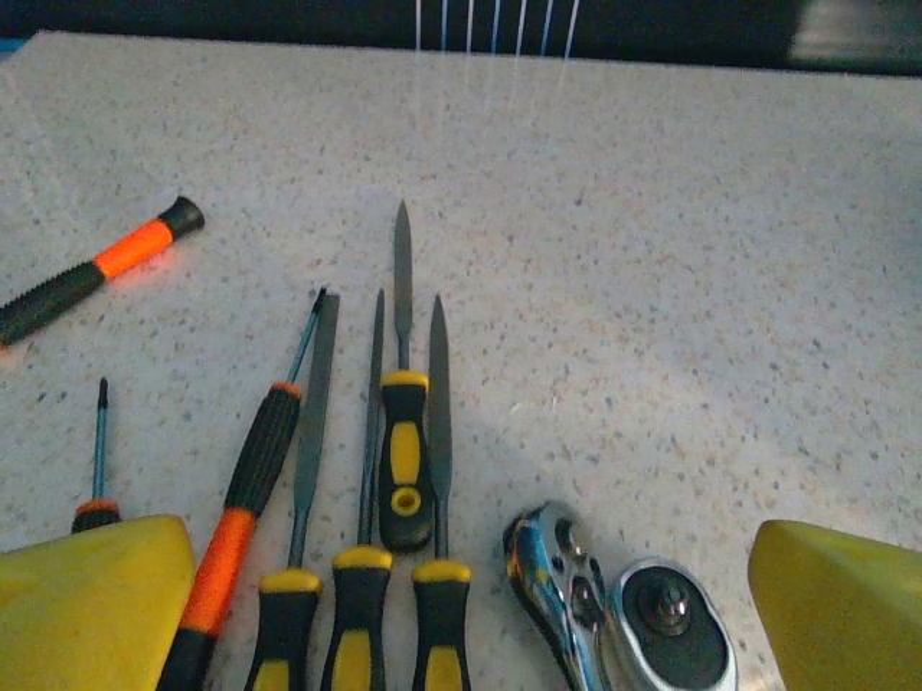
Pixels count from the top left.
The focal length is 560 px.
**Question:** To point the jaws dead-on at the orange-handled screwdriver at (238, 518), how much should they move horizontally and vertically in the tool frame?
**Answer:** Left 6.5 centimetres and down 4.3 centimetres

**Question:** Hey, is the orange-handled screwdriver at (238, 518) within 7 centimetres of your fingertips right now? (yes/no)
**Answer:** No

